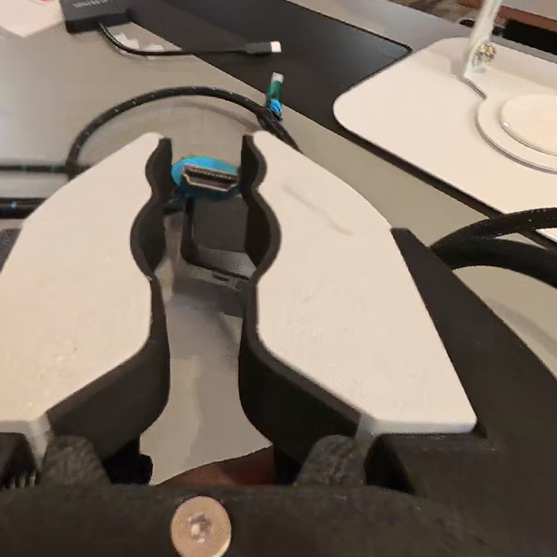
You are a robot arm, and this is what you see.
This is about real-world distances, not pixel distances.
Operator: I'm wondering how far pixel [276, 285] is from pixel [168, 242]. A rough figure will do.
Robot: roughly 19cm
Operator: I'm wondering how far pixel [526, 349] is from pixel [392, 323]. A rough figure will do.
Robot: roughly 2cm
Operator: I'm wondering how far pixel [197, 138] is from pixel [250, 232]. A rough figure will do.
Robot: roughly 23cm
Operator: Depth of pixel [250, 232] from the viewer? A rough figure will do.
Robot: roughly 11cm
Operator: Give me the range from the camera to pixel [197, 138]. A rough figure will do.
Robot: roughly 32cm
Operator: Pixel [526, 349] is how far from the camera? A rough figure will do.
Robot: roughly 8cm
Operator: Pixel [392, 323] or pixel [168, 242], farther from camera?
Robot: pixel [168, 242]
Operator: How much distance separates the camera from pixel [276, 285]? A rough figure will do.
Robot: roughly 8cm
